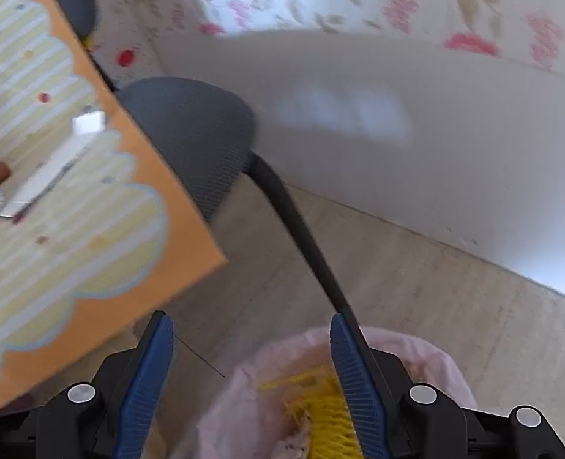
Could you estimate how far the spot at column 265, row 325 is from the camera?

71.3 cm

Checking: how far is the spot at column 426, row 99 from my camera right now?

50.6 cm

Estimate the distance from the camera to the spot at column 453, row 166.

56.4 cm

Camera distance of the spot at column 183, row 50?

77.7 cm

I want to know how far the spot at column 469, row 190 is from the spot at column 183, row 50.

67.0 cm

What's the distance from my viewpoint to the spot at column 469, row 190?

57.5 cm

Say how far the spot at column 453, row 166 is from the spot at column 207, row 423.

51.2 cm

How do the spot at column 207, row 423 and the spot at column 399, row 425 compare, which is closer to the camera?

The spot at column 399, row 425

